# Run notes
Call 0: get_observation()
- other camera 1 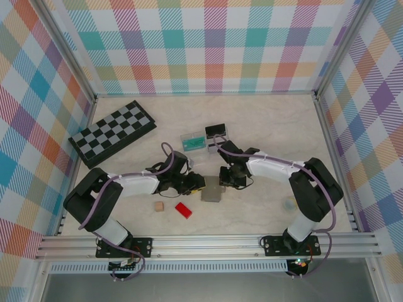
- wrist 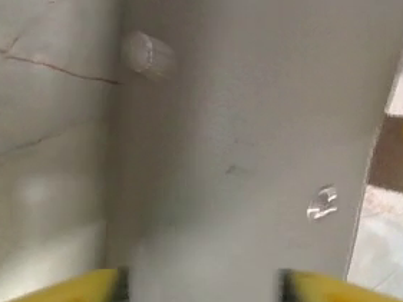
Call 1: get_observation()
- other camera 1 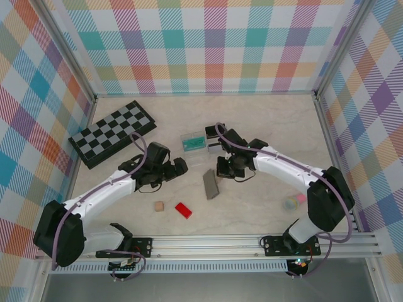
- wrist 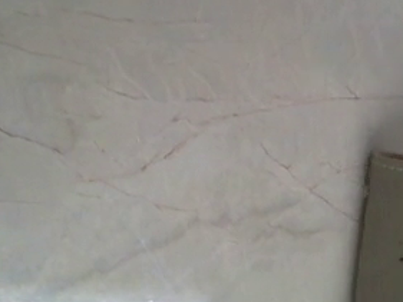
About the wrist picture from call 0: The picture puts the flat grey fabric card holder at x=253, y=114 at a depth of 9.5 cm.
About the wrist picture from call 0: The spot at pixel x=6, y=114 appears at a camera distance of 8.7 cm.
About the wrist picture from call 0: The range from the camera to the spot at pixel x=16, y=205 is 9.6 cm.
